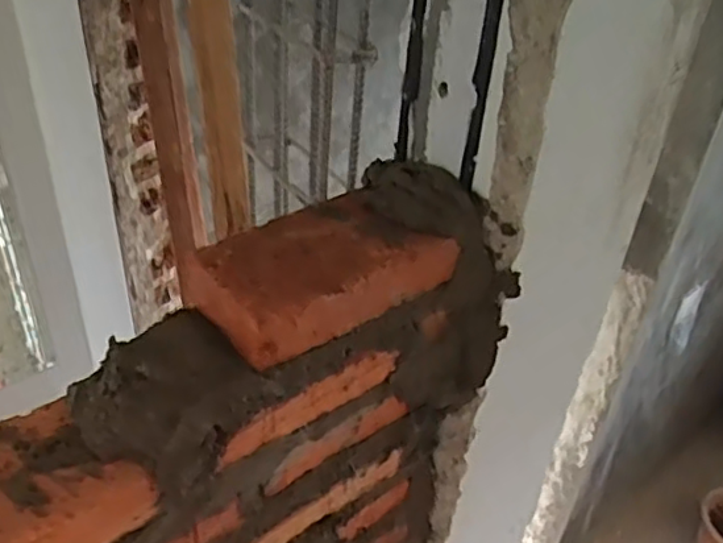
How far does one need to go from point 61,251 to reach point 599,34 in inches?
52.31

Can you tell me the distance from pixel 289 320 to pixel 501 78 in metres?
0.22

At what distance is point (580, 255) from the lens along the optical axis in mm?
721

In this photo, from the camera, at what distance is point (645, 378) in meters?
1.97

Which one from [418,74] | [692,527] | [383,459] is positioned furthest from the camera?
[692,527]

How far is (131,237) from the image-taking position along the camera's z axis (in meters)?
1.35

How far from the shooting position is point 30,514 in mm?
429

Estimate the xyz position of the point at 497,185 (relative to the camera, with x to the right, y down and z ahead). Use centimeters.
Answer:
(9.9, -6.3, 55.0)

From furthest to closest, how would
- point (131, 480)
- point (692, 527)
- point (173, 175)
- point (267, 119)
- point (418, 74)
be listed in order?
point (692, 527), point (173, 175), point (267, 119), point (418, 74), point (131, 480)

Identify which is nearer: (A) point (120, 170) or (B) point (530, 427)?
(B) point (530, 427)

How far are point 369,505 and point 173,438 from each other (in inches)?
11.87

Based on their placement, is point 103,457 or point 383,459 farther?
point 383,459

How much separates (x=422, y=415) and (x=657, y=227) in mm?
1021

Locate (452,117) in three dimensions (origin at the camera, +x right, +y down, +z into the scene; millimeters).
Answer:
(67, -114, 555)

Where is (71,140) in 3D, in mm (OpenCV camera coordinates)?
(-589, -266, 1472)

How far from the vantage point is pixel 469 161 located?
558 mm

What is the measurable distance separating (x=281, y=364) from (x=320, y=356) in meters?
0.04

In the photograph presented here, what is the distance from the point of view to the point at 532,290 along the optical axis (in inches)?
30.84

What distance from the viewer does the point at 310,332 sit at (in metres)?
0.50

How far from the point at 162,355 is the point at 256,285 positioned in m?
0.08

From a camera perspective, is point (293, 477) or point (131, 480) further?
point (293, 477)

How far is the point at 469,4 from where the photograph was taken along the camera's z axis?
504mm

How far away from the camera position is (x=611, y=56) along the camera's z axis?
58.4 cm
